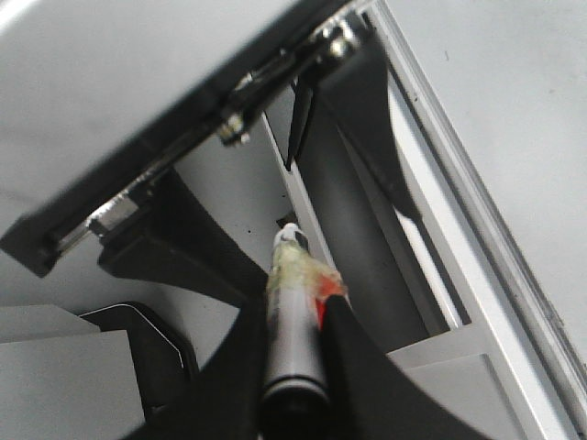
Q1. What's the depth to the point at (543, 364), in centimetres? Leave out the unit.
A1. 24.3

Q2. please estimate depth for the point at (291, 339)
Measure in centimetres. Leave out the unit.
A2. 10.0

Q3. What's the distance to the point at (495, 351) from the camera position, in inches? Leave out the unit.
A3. 10.8

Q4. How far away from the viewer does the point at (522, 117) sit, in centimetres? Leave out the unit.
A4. 21.0

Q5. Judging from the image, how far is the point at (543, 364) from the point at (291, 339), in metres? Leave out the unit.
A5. 0.202

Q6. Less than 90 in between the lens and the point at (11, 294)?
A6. Yes

